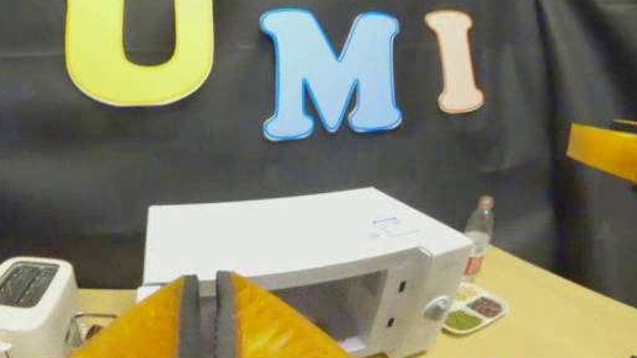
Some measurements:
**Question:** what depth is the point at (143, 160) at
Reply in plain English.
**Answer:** The distance between the lens and the point at (143, 160) is 715 mm.

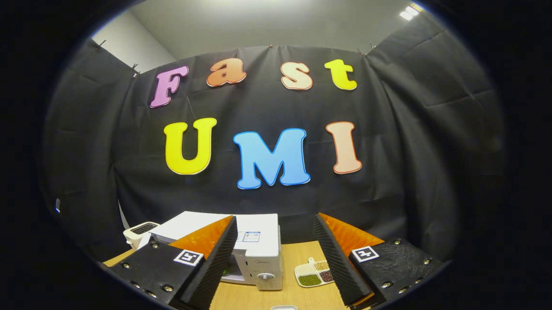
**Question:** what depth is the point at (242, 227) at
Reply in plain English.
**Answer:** The distance between the lens and the point at (242, 227) is 447 mm.

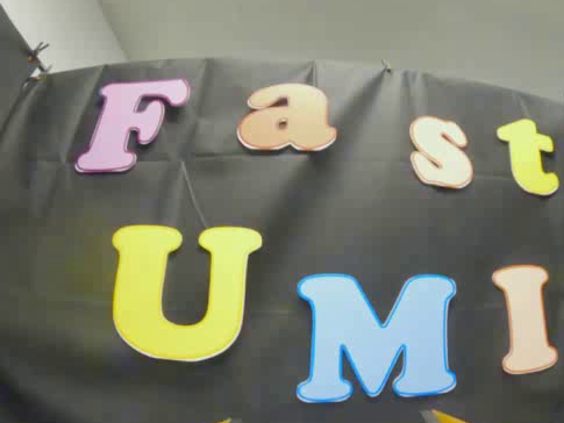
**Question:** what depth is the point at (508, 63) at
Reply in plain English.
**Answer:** The distance between the lens and the point at (508, 63) is 2043 mm.

